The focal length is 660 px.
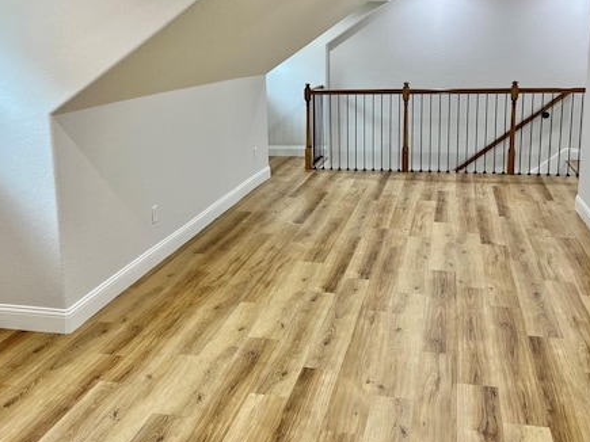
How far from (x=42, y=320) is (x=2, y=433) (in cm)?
95

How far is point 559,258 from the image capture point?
452cm

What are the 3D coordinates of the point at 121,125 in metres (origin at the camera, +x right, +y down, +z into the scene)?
(-1.02, -0.56, 3.85)

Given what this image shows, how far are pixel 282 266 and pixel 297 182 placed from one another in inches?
105

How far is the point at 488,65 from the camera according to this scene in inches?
344

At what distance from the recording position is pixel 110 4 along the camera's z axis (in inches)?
118

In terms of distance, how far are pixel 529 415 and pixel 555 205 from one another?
360 centimetres

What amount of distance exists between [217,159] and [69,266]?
2.32m

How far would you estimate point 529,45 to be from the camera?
28.2 ft

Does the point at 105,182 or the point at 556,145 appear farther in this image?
the point at 556,145

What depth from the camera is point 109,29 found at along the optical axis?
303 cm

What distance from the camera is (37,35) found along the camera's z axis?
122 inches

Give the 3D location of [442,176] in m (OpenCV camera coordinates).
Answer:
(1.61, -0.48, 7.15)

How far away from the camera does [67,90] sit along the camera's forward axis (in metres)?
3.15

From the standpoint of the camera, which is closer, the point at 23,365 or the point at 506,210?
the point at 23,365

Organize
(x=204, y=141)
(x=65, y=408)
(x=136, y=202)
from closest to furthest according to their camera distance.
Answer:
1. (x=65, y=408)
2. (x=136, y=202)
3. (x=204, y=141)

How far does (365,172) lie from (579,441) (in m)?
5.10

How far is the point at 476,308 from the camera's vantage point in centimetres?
374

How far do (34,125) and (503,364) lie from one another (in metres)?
2.53

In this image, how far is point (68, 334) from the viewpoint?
137 inches

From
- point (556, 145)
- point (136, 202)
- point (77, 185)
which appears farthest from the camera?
point (556, 145)

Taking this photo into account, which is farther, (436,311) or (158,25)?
(436,311)

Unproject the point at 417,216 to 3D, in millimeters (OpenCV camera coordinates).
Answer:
(1042, -42, 5629)
